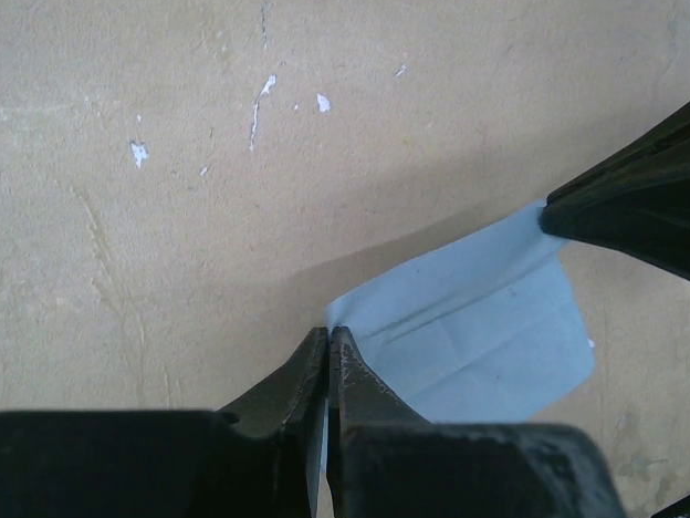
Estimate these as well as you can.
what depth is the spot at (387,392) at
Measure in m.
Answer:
0.092m
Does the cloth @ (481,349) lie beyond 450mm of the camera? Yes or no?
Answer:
No
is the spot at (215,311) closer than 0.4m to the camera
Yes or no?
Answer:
Yes
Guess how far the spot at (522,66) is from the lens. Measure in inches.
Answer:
7.6in
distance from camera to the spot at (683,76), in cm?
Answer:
21.6cm
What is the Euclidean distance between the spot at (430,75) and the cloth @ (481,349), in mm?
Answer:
120mm
